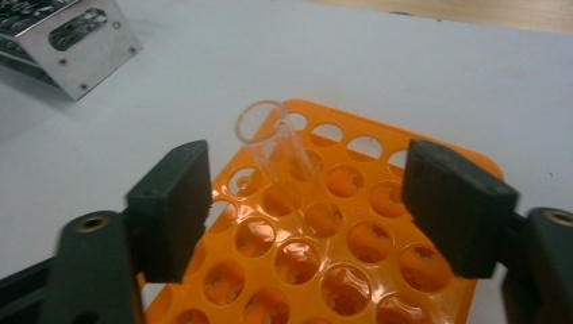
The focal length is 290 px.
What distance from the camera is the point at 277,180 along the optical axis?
14.7 cm

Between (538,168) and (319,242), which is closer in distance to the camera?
(319,242)

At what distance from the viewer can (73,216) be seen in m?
0.220

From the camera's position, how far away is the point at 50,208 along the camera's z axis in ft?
0.748

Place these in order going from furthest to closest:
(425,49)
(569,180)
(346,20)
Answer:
(346,20) > (425,49) > (569,180)

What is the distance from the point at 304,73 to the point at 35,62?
0.263 m

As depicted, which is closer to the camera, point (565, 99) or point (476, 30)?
point (565, 99)

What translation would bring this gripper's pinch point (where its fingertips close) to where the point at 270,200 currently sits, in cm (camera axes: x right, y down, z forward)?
(-1.6, 1.2, 3.1)

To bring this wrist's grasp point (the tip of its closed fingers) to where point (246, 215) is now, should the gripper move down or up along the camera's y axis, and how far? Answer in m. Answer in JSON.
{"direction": "down", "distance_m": 0.019}

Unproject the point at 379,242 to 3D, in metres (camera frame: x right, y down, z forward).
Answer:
(0.039, 0.034, 0.123)

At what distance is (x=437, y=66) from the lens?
0.814 feet

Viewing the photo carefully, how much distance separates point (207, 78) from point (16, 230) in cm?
19.8

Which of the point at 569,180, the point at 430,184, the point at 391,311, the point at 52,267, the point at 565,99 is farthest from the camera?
the point at 565,99

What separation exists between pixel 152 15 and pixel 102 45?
0.122m

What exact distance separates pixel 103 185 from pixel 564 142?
328 mm

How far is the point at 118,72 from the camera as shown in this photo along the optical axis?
0.331 meters

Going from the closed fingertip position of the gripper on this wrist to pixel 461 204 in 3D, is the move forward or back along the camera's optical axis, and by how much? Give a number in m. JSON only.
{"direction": "back", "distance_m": 0.040}

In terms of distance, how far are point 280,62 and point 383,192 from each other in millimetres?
197

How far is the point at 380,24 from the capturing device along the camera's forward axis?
300 mm

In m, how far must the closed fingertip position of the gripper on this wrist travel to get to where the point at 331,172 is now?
0.038

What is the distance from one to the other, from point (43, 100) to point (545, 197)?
0.453 m

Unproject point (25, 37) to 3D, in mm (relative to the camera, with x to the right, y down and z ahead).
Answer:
(-231, -110, 258)

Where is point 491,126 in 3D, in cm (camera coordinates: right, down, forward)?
(14.3, -2.5, 20.3)

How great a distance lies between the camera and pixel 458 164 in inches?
3.10

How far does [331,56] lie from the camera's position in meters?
0.283

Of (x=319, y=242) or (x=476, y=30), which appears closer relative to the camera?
(x=319, y=242)

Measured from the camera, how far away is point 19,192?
0.802ft
